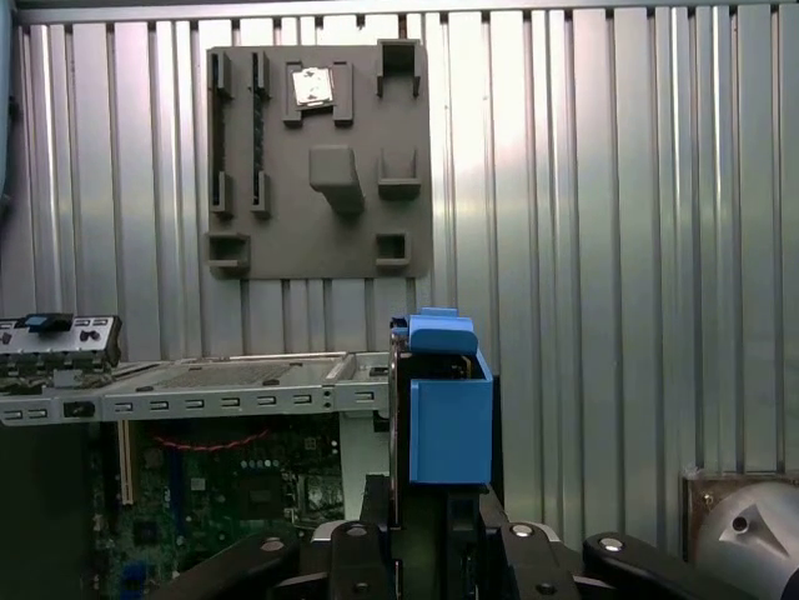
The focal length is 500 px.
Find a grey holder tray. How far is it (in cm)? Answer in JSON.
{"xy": [320, 128], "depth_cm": 46.2}
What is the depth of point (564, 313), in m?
0.476
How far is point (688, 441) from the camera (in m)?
0.480
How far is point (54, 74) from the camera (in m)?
0.465
